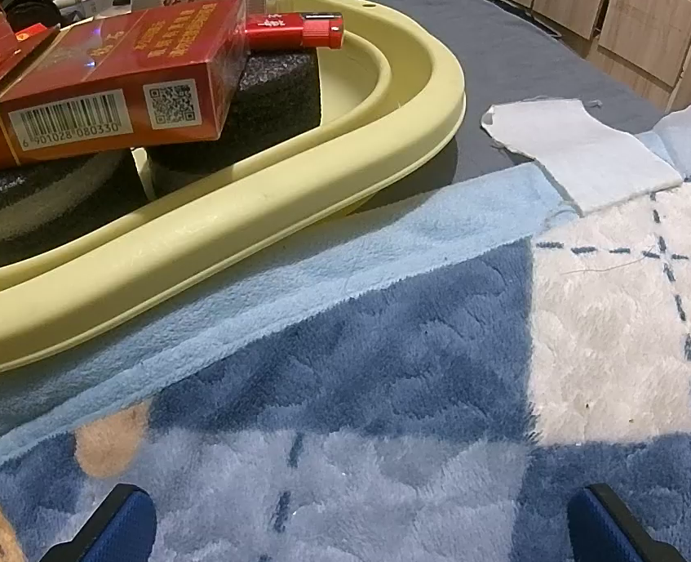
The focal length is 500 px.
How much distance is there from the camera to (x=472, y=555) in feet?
0.29

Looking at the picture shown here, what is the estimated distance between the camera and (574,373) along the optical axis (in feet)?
0.38

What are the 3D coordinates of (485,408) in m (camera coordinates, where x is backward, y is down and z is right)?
(-0.111, 0.029, 0.032)

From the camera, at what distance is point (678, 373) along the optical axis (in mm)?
114

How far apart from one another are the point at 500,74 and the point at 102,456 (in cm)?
24.6

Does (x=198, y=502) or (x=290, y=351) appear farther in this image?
(x=290, y=351)

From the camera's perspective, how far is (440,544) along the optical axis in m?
0.09

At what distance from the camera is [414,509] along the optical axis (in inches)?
3.73

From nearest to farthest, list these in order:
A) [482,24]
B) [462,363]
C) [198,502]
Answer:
[198,502]
[462,363]
[482,24]

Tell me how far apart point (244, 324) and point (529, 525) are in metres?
0.08

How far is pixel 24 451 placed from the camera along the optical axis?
10.3cm

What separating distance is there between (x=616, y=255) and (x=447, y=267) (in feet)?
0.19

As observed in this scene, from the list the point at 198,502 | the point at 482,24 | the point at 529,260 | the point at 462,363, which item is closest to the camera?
the point at 198,502

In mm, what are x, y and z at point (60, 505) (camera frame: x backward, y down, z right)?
(-94, 48, -65)

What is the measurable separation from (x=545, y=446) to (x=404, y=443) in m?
0.03

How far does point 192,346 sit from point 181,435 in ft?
0.08

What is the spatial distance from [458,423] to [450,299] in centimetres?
3.7

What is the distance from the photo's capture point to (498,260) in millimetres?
144

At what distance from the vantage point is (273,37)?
15.9 centimetres

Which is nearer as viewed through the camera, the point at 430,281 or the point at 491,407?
the point at 491,407

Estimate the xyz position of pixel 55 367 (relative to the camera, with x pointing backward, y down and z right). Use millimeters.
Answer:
(-112, 20, -73)

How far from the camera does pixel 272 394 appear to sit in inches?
4.50

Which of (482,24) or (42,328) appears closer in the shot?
(42,328)
